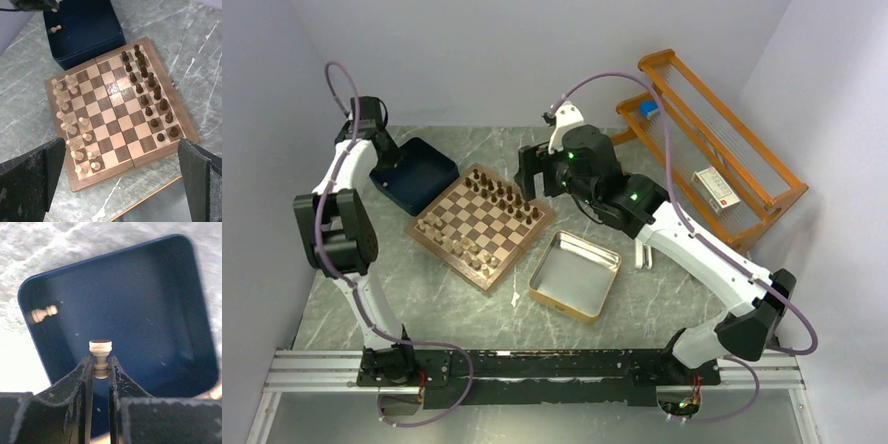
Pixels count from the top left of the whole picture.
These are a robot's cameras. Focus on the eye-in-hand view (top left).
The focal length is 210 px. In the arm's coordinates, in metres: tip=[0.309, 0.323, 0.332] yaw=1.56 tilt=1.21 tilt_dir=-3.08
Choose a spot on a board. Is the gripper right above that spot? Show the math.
Board: pixel (113, 115)
Spot straight below the gripper: (154, 175)
Gap right in the picture ~ -0.085 m
Gap up in the picture ~ 0.130 m
Picture right, in the arm's axes = (cos(yaw), sin(yaw)) = (cos(1.56), sin(1.56)) = (0.011, 1.000)
Picture up, in the arm's axes = (-sin(yaw), cos(yaw)) = (-1.000, 0.011)
Move = gap right * picture right + gap up * picture up = -0.085 * (0.011, 1.000) + 0.130 * (-1.000, 0.011) = (-0.131, -0.084) m
Target = tip + move = (0.309, 0.323) + (-0.131, -0.084) = (0.178, 0.239) m
Length of the move = sqrt((-0.131)**2 + (-0.084)**2) = 0.156 m
Lined up (within 0.02 m)? 0.156 >= 0.02, so no
